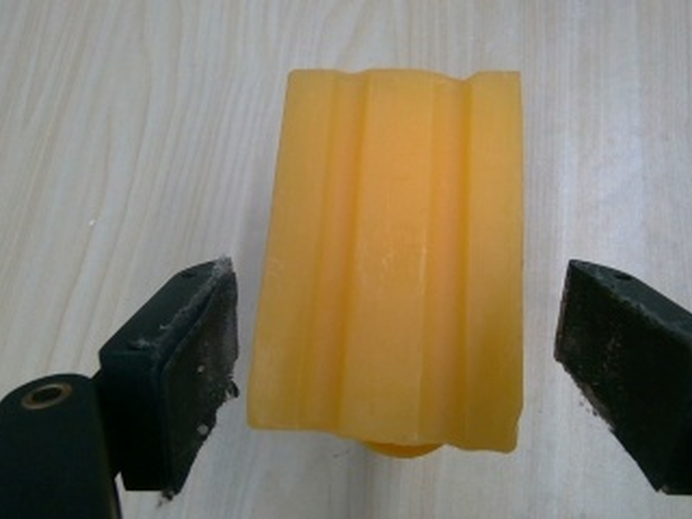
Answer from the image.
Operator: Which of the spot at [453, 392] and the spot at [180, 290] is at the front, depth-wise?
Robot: spot at [180, 290]
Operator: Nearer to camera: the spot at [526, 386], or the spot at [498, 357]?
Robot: spot at [498, 357]
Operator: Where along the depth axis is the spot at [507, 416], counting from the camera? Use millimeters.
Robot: 113
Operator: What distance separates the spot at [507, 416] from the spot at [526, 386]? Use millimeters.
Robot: 91
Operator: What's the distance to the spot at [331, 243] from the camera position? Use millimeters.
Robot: 129
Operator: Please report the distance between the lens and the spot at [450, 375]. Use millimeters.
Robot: 118
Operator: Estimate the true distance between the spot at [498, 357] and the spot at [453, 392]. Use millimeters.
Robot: 14
